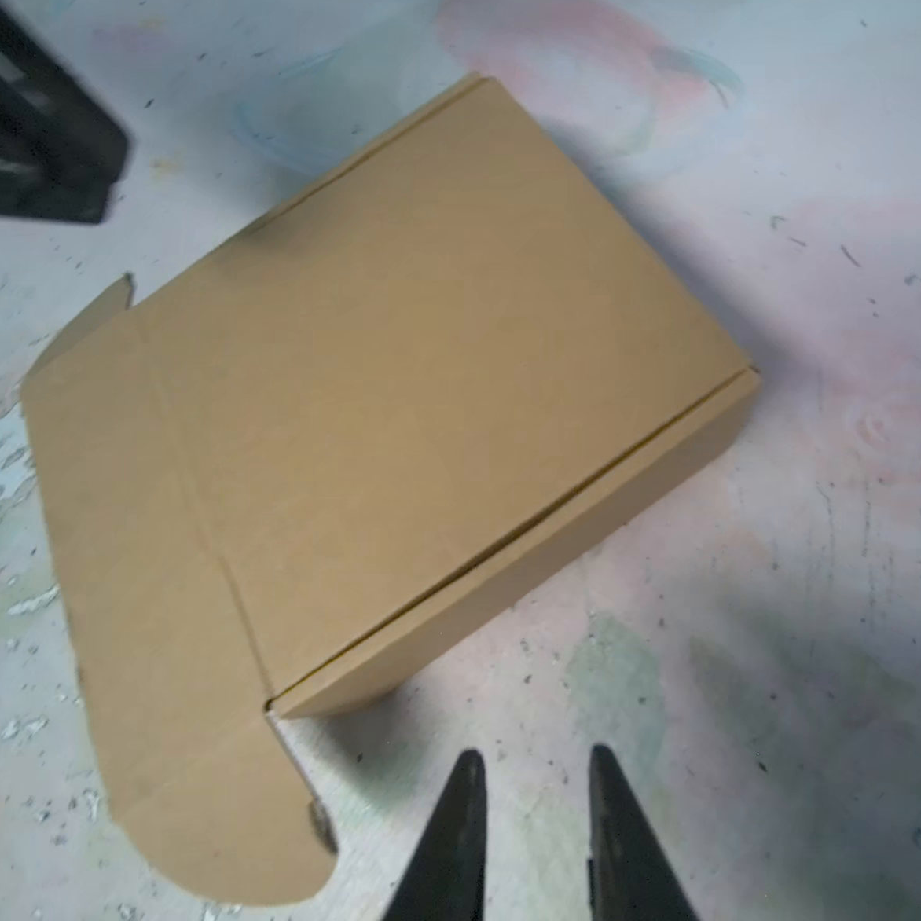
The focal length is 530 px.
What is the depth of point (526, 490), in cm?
14.5
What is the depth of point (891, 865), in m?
0.146
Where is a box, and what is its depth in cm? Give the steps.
Location: (338, 441)
Edge pixels: (86, 709), (612, 208)
Size in the image = √((612 - 86)² + (709 - 208)²) = 726 px
Physical size ≈ 20.7 cm
Depth = focal length · physical size / size in the image = 530 · 20.7 / 726 = 15.1 cm
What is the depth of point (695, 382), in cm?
14.6
